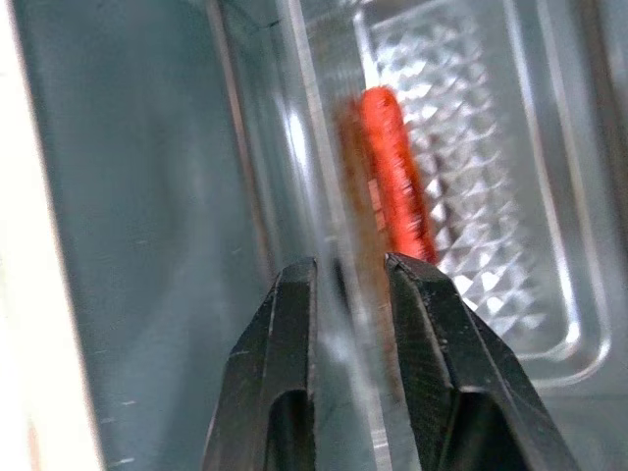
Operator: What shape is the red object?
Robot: Long, narrow and rounded
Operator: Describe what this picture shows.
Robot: Two black gripper fingers reach over a grey-blue container divided by a wall, with a red sausage-like item in a clear tray on the right side.
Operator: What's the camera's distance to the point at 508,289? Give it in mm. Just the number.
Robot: 232
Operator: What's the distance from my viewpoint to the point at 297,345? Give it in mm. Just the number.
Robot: 63
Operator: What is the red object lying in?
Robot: The red object is lying in a clear tray with a bumpy bottom.
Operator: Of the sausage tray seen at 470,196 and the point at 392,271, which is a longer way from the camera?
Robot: sausage tray seen at 470,196
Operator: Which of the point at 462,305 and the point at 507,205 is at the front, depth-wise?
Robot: point at 462,305
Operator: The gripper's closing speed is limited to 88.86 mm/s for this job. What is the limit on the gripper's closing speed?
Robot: The gripper's closing speed is limited to 88.86 mm/s.
